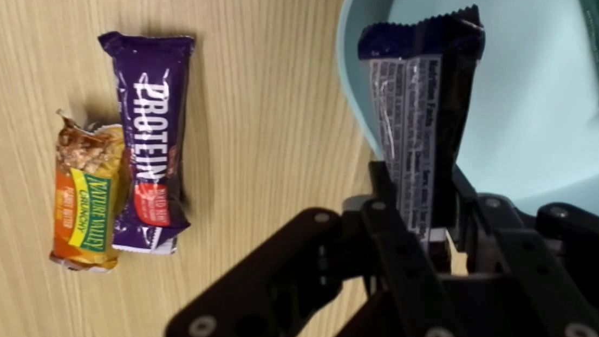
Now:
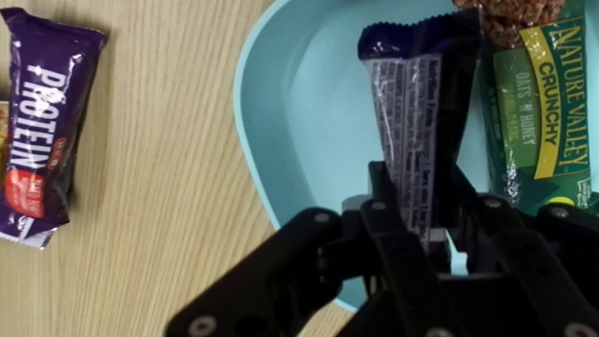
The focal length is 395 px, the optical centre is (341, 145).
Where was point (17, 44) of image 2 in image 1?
[119, 66]
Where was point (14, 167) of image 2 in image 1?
[138, 181]
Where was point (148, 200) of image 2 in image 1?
[256, 191]
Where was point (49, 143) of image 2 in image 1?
[164, 153]
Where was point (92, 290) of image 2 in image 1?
hidden
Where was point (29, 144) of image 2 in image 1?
[148, 157]
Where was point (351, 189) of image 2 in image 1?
hidden
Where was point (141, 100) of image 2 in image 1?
[235, 95]
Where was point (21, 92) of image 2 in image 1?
[132, 110]
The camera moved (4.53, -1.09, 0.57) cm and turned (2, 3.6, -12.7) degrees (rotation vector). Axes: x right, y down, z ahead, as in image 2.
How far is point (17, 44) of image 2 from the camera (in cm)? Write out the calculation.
Same point in image 1: (119, 66)
Lens distortion: small
With the camera's turn undone = (119, 66) rotated by (-2, -3.6, 12.7) degrees = (110, 27)
Disparity in x = 110 - 17 = 93 px
Pixels from centre = 110 - 341 = -231 px
Depth = (focal length × move right - pixels from centre × move ahead) / disparity = (395 × 4.53 - (-231) × 0.57) / 93 = (1789.35 - (-131.67)) / 93 = 1921.02 / 93 = 20.7 cm
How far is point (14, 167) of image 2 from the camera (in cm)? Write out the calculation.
Same point in image 1: (138, 181)
Lens distortion: small
With the camera's turn undone = (138, 181) rotated by (-2, -3.6, 12.7) degrees = (101, 146)
Disparity in x = 101 - 14 = 87 px
Pixels from centre = 101 - 341 = -240 px
Depth = (focal length × move right - pixels from centre × move ahead) / disparity = (395 × 4.53 - (-240) × 0.57) / 87 = (1789.35 - (-136.8)) / 87 = 1926.15 / 87 = 22.1 cm
